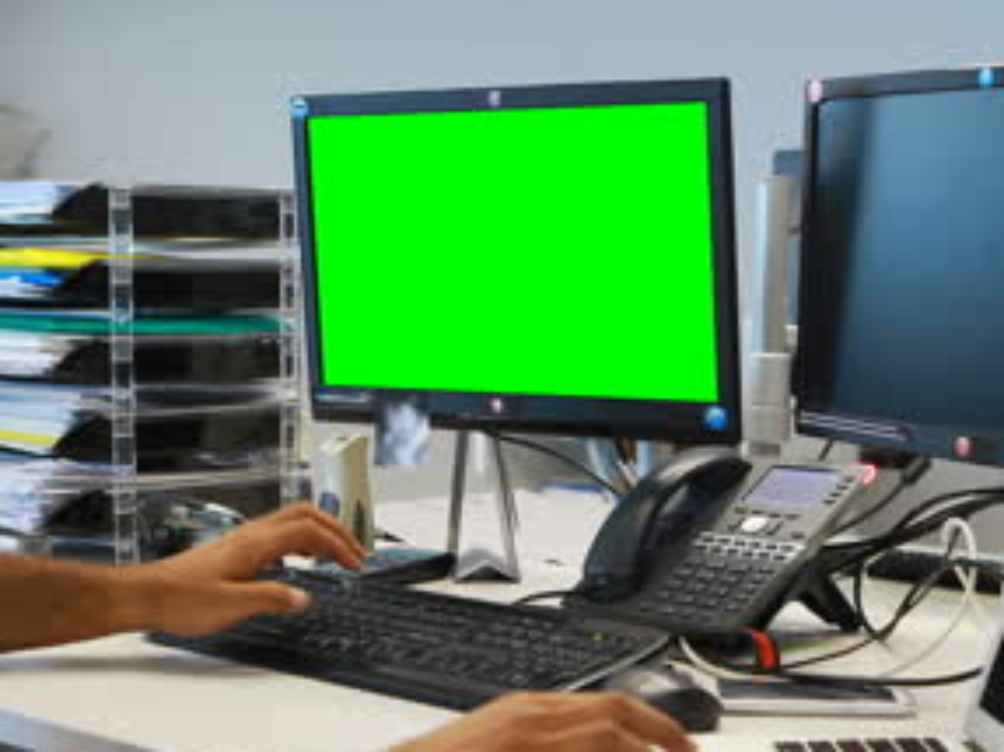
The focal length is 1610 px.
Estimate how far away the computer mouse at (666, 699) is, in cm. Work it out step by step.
Edges: (612, 676), (717, 728)
Actual span across the line of sight ≈ 8.2 cm
Span in pixels = √((717 − 612)² + (728 − 676)²) = 117 px
Depth = focal length × actual span ÷ span in pixels = 1610 × 8.2 ÷ 117 = 112.8 cm
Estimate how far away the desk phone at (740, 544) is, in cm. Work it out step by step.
Edges: (569, 604), (875, 471)
Actual span across the line of sight ≈ 29.8 cm
Span in pixels = √((875 − 569)² + (604 − 471)²) = 334 px
Depth = focal length × actual span ÷ span in pixels = 1610 × 29.8 ÷ 334 = 143.6 cm
